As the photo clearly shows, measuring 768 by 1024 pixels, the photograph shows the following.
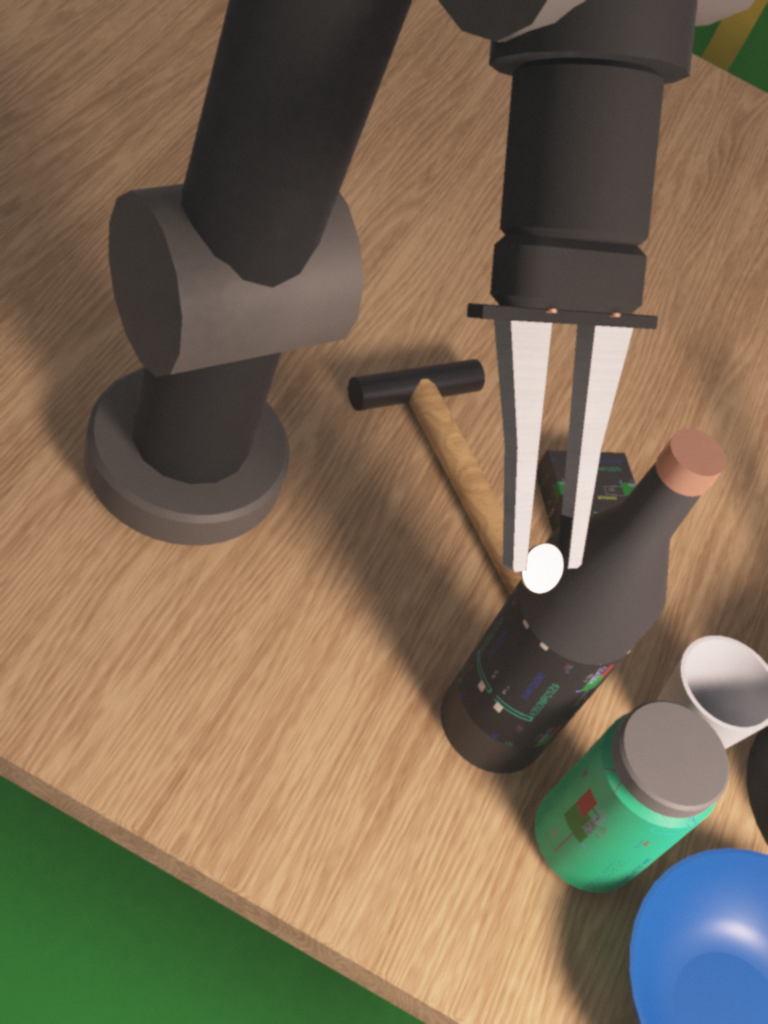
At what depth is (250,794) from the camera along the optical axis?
2.621 ft

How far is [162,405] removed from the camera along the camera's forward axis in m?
0.829

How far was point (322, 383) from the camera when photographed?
3.327ft

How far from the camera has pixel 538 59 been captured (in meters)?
0.524

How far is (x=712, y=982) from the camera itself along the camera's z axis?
80.7cm

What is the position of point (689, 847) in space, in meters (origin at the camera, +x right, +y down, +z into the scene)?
(0.204, 0.224, 0.864)

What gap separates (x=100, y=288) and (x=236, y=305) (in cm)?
31.8

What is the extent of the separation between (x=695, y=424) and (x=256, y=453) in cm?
40.7

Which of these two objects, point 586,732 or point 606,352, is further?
point 586,732

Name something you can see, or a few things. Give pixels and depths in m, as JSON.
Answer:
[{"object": "coin", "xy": [542, 568], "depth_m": 0.576}, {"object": "jar", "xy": [632, 796], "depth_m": 0.736}]

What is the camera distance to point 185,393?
80.9 centimetres

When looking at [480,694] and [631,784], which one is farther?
[480,694]

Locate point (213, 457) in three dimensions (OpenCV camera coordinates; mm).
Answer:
(-113, -36, 861)

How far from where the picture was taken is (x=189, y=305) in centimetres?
71.2

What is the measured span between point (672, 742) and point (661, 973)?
0.161 metres

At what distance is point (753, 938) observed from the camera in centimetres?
82.8

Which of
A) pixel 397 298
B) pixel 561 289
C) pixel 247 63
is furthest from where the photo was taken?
pixel 397 298

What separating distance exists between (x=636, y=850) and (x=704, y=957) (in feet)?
0.362
